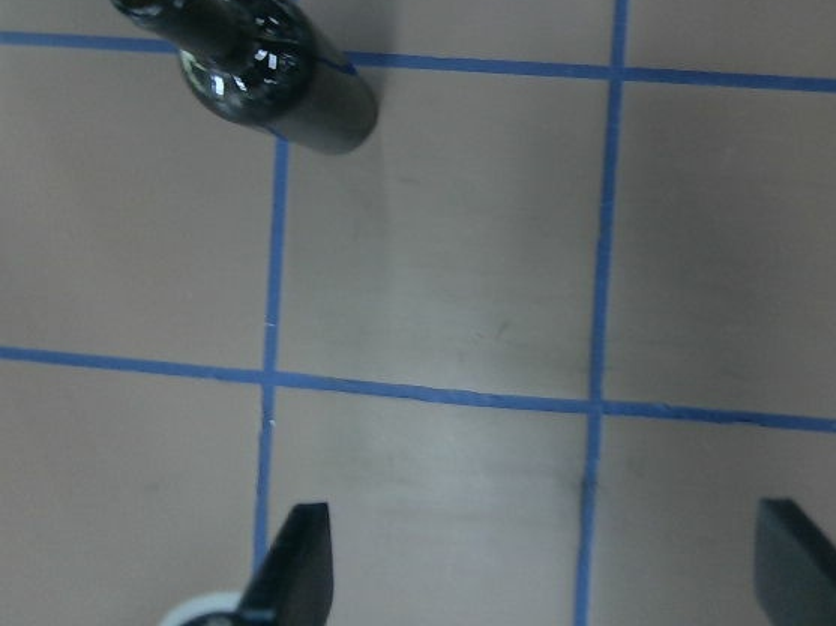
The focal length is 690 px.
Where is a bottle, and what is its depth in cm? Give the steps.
Position in the image: (255, 59)
Edges: (194, 92), (290, 0)
Span in the image = √((290 − 194)² + (92 − 0)²) = 133 px
True span ≈ 6.7 cm
Distance from the camera = focal length × true span ÷ span in the image = 690 × 6.7 ÷ 133 = 34.8 cm
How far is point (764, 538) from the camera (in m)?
0.14
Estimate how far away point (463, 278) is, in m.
0.51
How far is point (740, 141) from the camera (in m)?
0.49
